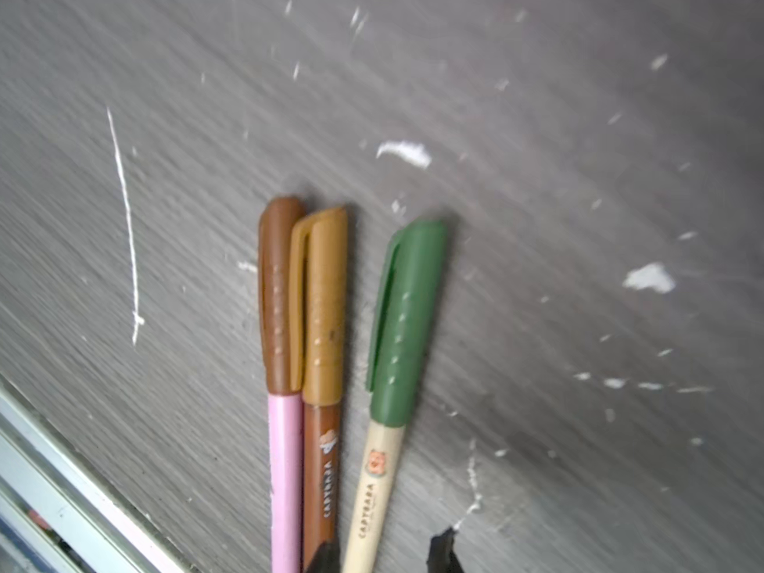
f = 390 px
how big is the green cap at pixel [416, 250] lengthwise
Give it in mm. About 58 millimetres.
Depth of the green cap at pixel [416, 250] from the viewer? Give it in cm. About 10.9 centimetres.
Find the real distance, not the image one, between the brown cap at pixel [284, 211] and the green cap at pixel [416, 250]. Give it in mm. About 42 millimetres.
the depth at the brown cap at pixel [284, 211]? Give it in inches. About 4.6 inches.
